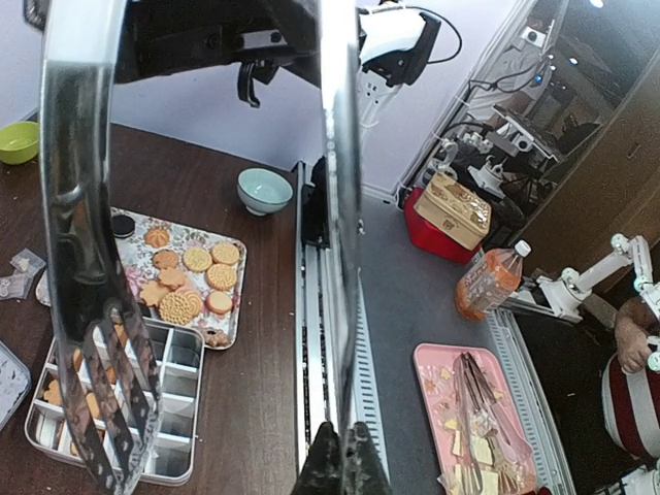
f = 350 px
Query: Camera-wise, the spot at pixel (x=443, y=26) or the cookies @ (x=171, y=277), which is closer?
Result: cookies @ (x=171, y=277)
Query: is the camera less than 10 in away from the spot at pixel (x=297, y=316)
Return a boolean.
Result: False
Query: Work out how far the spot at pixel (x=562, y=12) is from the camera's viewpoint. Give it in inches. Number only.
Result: 19.4
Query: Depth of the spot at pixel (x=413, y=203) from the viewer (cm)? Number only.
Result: 86.9
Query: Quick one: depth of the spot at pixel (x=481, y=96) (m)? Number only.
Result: 0.723
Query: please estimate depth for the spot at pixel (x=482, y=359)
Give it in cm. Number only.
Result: 62.2
